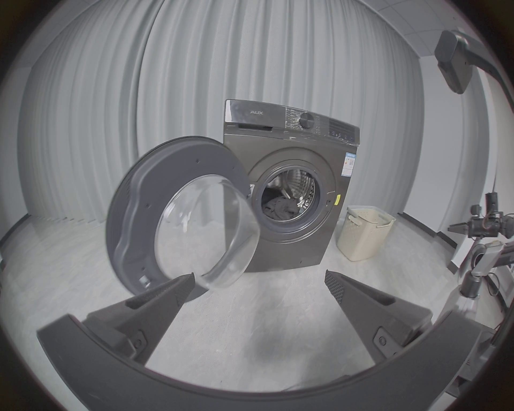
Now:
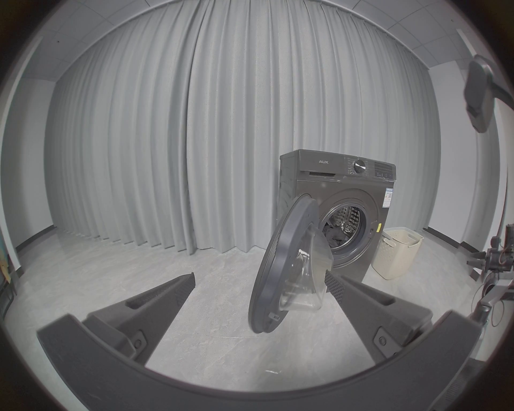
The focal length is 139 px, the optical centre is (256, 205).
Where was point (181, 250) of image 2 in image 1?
hidden
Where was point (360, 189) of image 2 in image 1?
[309, 149]
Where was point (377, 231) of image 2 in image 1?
[335, 204]
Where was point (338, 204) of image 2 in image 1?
[280, 165]
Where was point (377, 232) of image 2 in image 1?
[335, 205]
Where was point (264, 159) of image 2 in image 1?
[217, 124]
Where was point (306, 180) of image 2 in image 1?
[236, 135]
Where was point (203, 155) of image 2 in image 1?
[155, 123]
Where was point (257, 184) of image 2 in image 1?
hidden
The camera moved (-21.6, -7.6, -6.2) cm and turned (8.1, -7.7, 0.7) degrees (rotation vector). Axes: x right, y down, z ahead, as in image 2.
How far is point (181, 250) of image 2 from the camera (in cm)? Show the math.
Match in image 1: hidden, so can't triangulate
Estimated depth ≈ 116.7 cm
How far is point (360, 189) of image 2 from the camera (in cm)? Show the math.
Match in image 1: (309, 149)
Lens distortion: too large to triangulate
Estimated depth ≈ 56.1 cm
